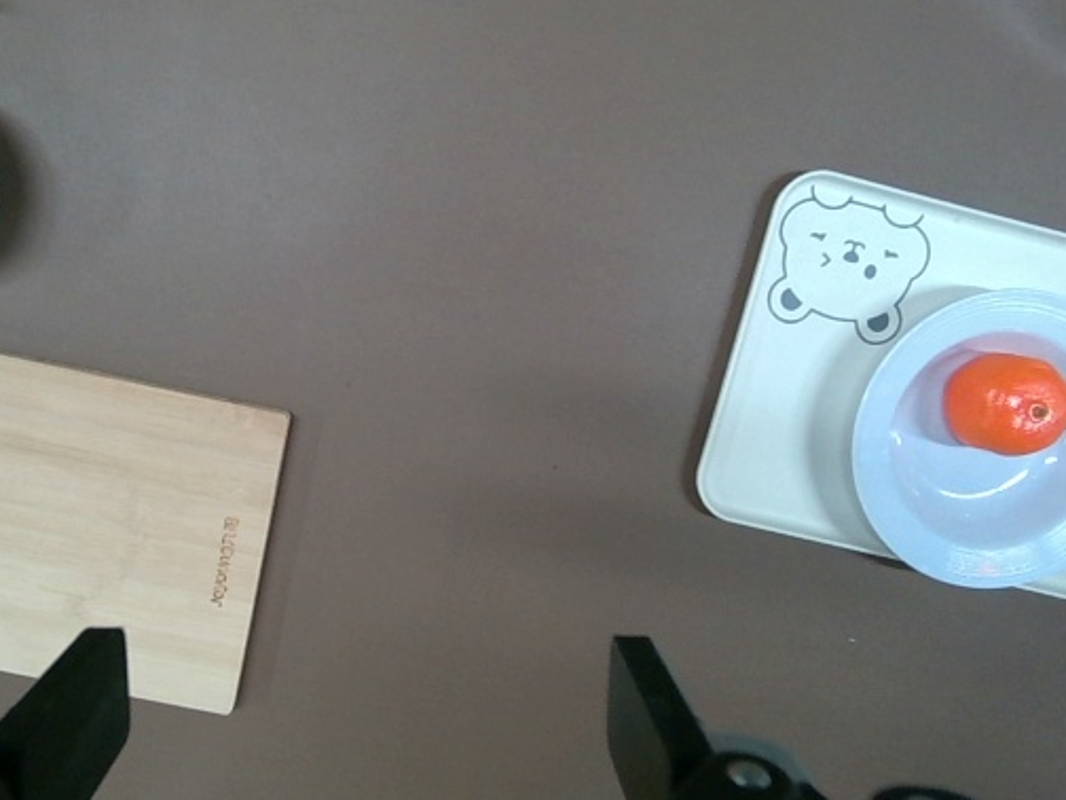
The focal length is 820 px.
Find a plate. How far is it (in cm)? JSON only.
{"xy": [976, 519], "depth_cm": 62.8}
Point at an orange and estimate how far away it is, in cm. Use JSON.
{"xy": [1009, 405], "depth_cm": 55.9}
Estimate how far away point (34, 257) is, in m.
0.591
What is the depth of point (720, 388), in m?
0.614
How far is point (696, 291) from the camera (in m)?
0.605
